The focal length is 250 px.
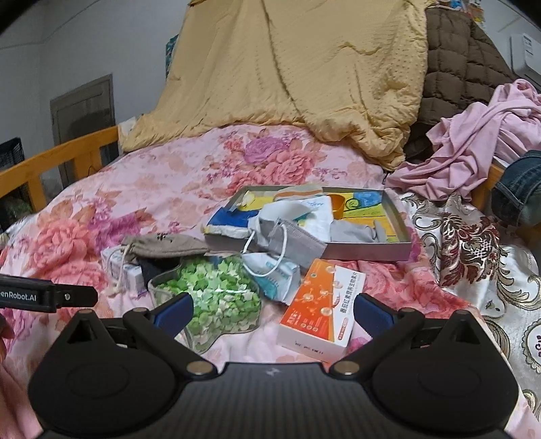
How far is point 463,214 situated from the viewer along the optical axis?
0.39 m

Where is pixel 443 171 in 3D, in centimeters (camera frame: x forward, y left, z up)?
(47.2, -39.2, 14.7)

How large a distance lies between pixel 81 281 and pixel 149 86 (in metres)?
1.41

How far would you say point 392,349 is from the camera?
0.206ft

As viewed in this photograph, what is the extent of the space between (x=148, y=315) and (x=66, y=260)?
0.39 m

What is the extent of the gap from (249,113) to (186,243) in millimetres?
631

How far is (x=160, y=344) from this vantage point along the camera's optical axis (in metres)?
0.06

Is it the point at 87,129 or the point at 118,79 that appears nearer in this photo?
the point at 118,79

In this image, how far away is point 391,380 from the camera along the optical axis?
47mm

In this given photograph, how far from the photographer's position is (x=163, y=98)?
101.5 centimetres

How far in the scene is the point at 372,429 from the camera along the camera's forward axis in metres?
0.04

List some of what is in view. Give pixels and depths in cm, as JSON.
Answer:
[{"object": "tray", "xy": [372, 252], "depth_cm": 37.5}]

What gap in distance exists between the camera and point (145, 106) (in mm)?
1267

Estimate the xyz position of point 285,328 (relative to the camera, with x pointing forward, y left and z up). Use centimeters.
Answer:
(25.7, -1.2, -10.0)

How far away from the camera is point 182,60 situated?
98.1 centimetres

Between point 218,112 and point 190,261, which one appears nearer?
point 190,261

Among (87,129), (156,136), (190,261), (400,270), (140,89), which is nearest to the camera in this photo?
(190,261)

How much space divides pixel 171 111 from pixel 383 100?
33.96 inches
